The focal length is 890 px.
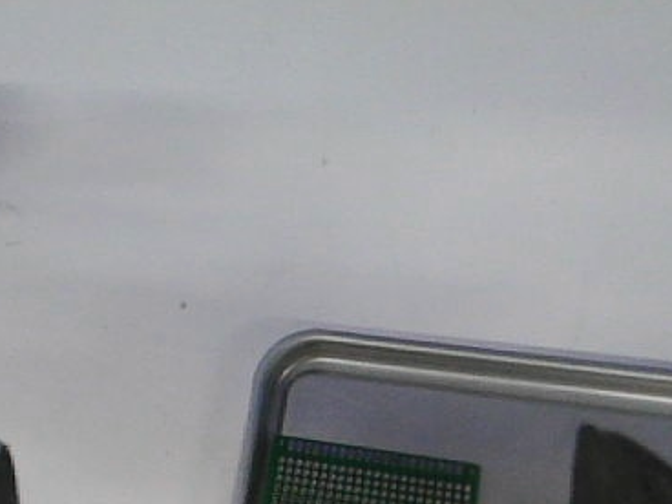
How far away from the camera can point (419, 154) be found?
0.30m

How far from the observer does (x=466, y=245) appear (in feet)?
0.94

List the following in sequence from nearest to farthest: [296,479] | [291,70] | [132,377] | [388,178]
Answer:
1. [296,479]
2. [132,377]
3. [388,178]
4. [291,70]

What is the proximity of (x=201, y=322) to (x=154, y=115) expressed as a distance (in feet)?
0.27

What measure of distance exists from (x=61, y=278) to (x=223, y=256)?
0.06 m

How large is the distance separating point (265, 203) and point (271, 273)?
26mm

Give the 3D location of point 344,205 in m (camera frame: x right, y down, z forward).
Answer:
(0.003, -0.015, 0.296)

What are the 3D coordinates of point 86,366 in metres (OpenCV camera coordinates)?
(-0.079, 0.036, 0.281)

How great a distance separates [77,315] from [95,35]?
11.1cm

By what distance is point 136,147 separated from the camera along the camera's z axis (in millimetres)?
313

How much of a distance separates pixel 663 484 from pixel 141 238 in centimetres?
22.6

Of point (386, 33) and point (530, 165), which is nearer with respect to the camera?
point (530, 165)

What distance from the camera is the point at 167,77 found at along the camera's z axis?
32.3 cm

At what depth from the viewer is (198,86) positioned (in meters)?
0.32

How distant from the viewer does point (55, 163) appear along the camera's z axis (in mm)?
314

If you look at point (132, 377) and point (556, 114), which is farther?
point (556, 114)

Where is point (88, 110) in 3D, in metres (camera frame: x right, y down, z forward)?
(-0.090, -0.051, 0.322)

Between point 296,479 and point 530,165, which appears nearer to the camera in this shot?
point 296,479

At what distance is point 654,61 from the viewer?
1.001 ft

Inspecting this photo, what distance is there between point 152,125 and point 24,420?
111 millimetres

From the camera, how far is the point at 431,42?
1.040ft

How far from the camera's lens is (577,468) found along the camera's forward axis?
0.12 metres

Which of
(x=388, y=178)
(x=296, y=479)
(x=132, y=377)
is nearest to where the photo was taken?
(x=296, y=479)
